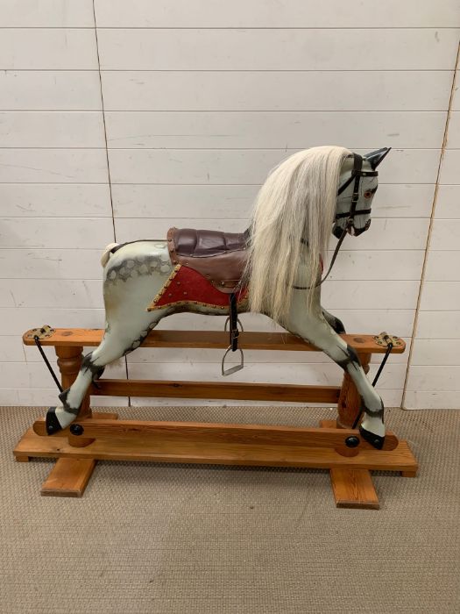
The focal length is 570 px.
Where along the depth axis is the red saddle cloth at (192, 291), counting from the camera?
Answer: 179 cm
What distance is the wooden crossbar at (207, 341) from the camera at?
Answer: 200 cm
Seen from the camera, which is farther off, point (218, 481) or the rocking horse at (245, 280)?
Answer: Point (218, 481)
How far off is point (405, 131) from whoever took this picture?
Answer: 205 cm
